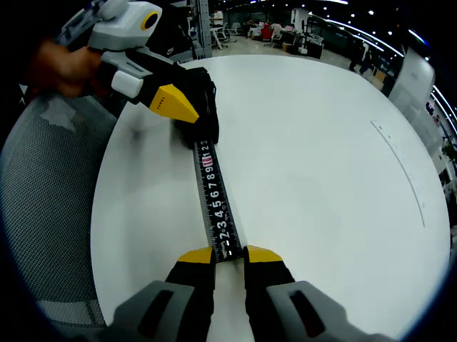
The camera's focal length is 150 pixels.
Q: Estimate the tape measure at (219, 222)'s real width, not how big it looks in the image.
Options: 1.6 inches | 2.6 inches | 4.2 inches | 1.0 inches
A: 1.0 inches
